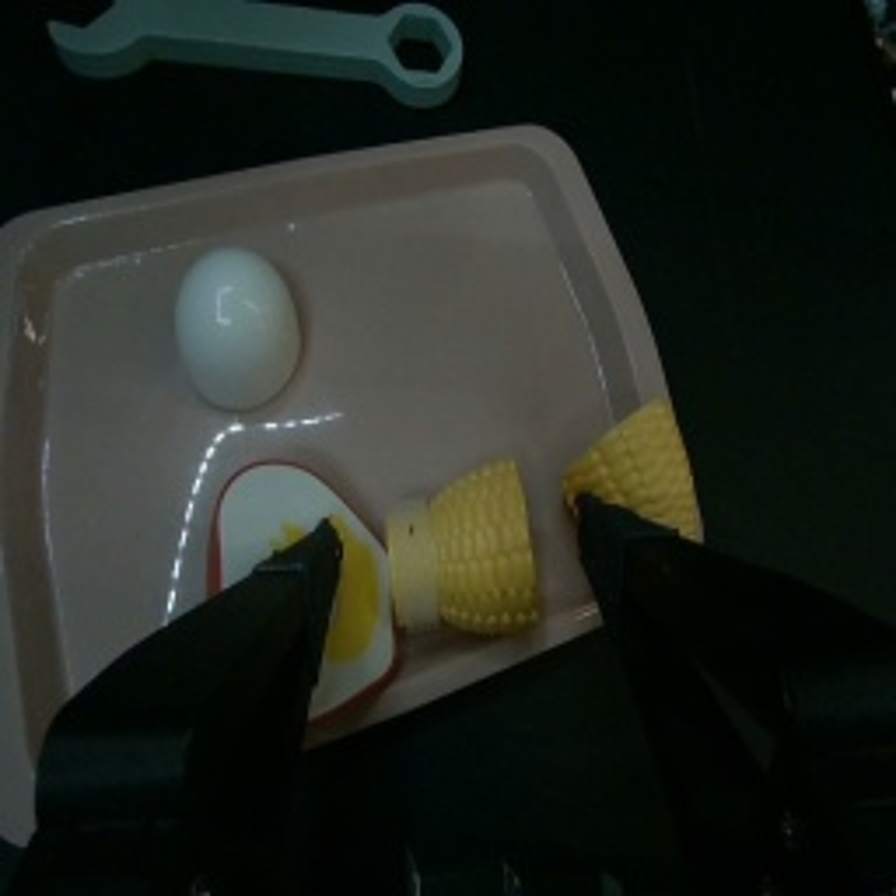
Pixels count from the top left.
Could a parallel gripper set to 5 cm close around the white egg? Reply YES or NO.
YES.
Give the depth of the white egg relative to the camera. In centimetres, please. Number only.
16.6
Find the depth of the pink tray. In centimetres, please. Number only.
20.7
From this vantage point, how far off is the grey wrench, in centimetres? Number only.
20.7
